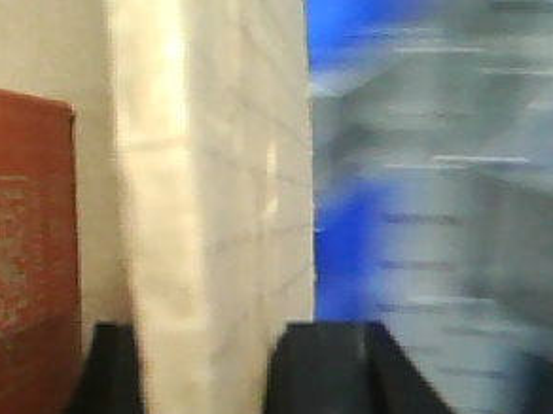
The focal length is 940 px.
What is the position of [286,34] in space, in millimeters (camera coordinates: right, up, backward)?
(2, 27, -145)

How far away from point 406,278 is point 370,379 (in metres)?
0.482

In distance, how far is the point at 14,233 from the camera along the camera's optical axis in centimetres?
20.2

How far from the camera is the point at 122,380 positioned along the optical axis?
0.320ft

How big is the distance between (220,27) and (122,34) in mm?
18

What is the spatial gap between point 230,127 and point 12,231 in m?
0.118

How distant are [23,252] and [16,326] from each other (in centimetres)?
1.7

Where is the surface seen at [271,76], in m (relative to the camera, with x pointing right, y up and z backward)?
(-0.001, 0.018, -0.127)

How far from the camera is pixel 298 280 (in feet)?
0.463

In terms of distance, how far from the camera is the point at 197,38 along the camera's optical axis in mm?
83

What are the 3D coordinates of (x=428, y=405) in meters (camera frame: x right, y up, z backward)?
(0.015, -0.019, -0.095)

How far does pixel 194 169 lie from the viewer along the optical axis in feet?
0.262

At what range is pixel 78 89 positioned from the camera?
0.273m

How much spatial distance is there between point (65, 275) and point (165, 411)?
169 mm

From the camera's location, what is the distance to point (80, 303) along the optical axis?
257 mm

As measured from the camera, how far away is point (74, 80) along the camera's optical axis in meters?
0.274

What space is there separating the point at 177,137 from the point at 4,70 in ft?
0.713

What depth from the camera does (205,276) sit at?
0.081m
